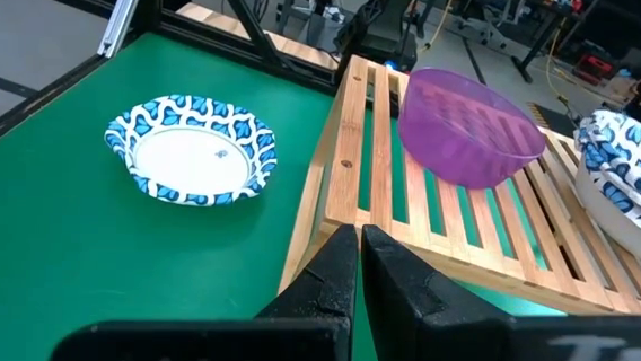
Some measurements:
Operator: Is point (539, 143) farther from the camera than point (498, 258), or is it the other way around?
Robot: point (539, 143)
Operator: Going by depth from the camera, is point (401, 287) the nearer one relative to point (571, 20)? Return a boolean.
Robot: True
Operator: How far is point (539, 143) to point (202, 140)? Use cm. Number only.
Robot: 36.3
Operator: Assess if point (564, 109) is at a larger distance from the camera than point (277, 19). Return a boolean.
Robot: True
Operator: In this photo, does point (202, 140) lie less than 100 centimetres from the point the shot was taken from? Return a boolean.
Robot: True
